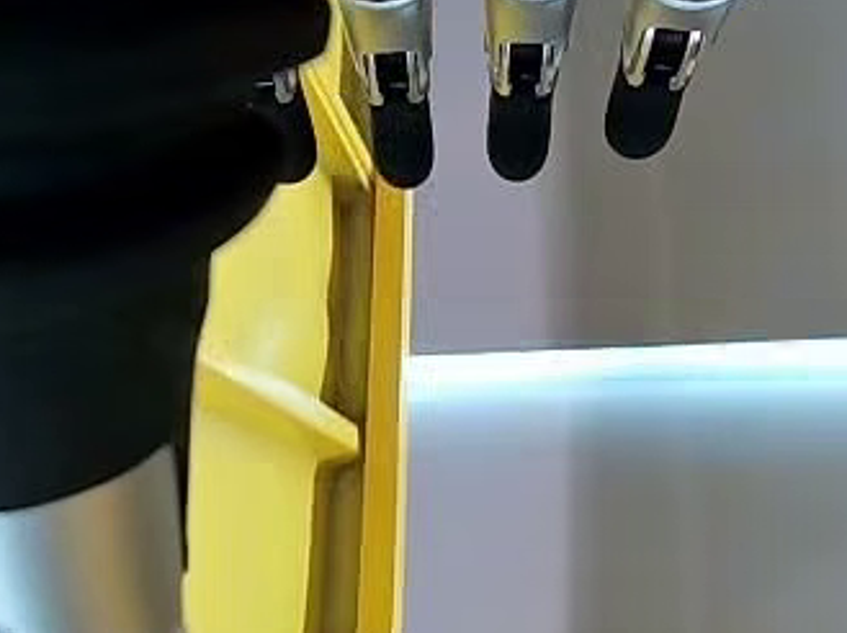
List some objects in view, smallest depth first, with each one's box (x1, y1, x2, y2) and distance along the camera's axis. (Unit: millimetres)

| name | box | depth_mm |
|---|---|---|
| black plastic part | [487, 82, 554, 183] | 184 |
| black plastic part | [371, 95, 435, 190] | 186 |

